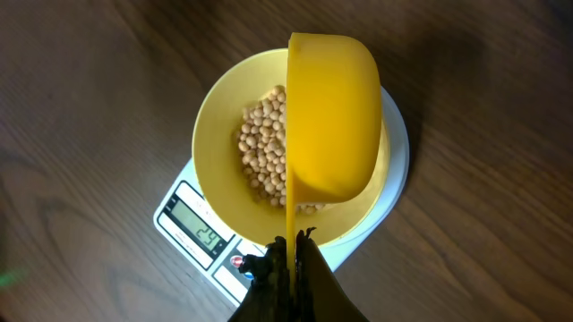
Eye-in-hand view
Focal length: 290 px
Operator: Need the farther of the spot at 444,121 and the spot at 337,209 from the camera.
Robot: Out of the spot at 444,121 and the spot at 337,209, the one further from the camera is the spot at 444,121.
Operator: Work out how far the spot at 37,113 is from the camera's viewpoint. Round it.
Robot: The distance from the camera to the spot at 37,113 comes out to 32cm.
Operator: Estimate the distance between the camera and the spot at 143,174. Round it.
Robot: The spot at 143,174 sits 29cm from the camera.
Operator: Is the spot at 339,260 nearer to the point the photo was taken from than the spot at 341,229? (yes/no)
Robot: No.
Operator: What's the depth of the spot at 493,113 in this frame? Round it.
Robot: The spot at 493,113 has a depth from the camera of 22cm.
